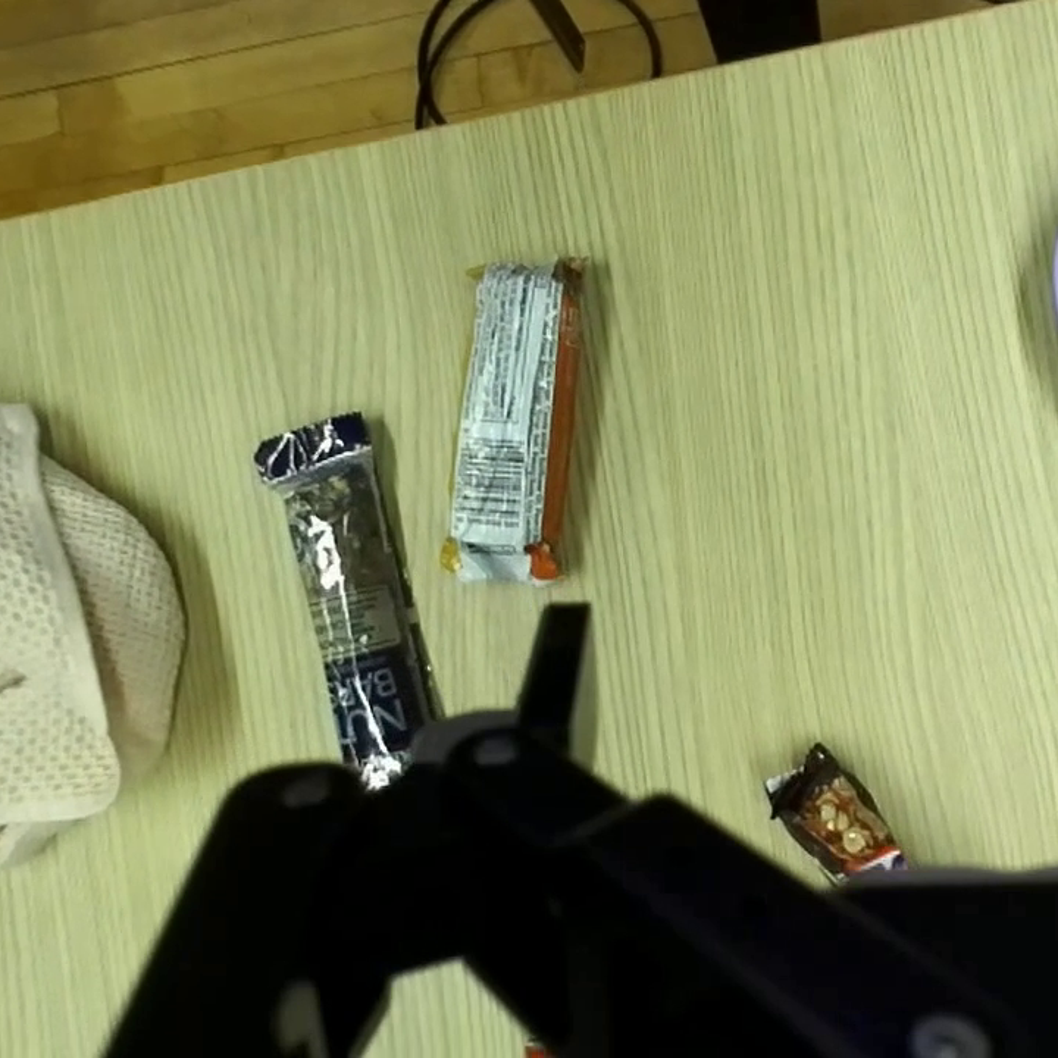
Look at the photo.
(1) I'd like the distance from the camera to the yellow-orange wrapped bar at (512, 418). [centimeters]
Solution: 39.0 centimeters
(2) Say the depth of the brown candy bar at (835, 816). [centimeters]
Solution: 38.1 centimeters
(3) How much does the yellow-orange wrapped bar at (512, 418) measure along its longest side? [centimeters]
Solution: 11.7 centimeters
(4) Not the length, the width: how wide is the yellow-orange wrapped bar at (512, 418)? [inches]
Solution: 1.6 inches
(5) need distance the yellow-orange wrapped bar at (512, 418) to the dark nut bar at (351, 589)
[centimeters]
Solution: 9.1 centimeters
